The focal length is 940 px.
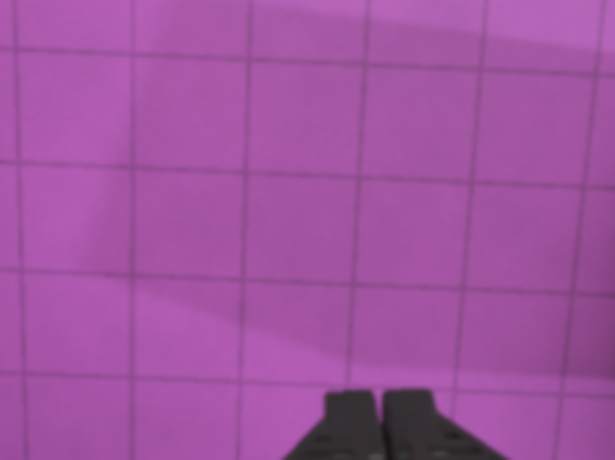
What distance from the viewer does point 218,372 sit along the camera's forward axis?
201 millimetres

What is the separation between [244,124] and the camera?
7.31 inches

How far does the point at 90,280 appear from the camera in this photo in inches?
7.69

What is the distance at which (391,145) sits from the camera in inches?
7.35

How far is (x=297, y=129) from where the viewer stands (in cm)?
18.6
